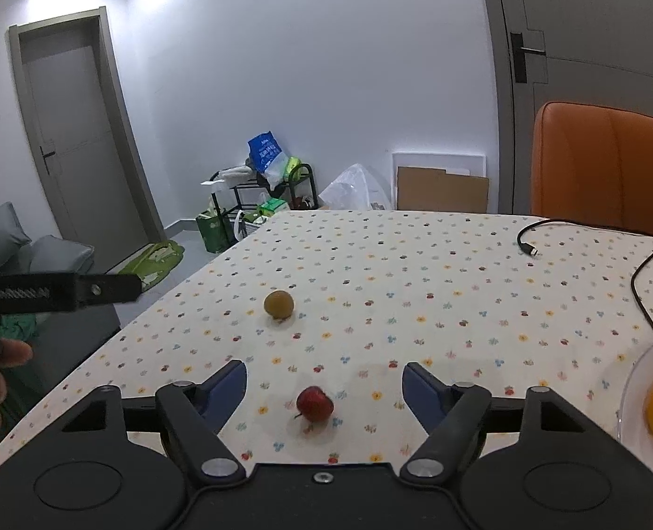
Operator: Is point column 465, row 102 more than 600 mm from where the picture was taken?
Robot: yep
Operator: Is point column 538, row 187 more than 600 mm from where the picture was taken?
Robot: nope
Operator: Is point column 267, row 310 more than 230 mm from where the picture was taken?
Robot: yep
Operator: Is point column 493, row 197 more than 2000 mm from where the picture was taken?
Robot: nope
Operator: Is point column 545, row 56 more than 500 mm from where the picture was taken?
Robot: yep
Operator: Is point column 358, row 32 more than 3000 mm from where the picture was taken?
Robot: nope
